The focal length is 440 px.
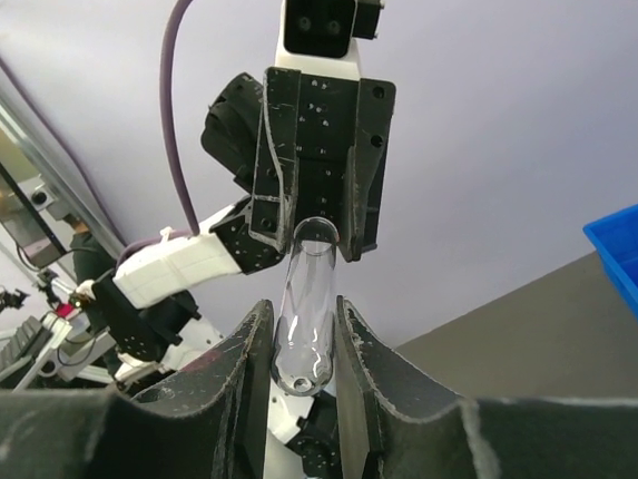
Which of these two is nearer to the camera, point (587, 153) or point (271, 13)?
point (271, 13)

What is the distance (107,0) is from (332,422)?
0.709 m

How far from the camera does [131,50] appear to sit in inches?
27.61

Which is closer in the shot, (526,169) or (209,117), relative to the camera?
(209,117)

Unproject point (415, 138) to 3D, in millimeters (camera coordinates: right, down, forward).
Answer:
(161, -167, 731)

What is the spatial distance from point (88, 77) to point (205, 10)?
23.2cm

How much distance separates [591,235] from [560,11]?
0.333 metres

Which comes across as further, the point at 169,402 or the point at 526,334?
the point at 526,334

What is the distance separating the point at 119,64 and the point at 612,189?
85.0cm

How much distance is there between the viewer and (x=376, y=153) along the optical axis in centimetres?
24.7

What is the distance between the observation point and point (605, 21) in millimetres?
646

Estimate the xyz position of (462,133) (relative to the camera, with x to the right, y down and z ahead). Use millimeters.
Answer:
(236, -175, 721)

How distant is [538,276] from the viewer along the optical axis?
809 mm

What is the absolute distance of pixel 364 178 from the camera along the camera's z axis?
0.757ft

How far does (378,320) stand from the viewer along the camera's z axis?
88.5 cm

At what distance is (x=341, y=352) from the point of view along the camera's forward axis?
0.119 meters

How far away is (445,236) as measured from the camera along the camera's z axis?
2.602 feet

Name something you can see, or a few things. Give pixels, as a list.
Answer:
- clear tube (308, 313)
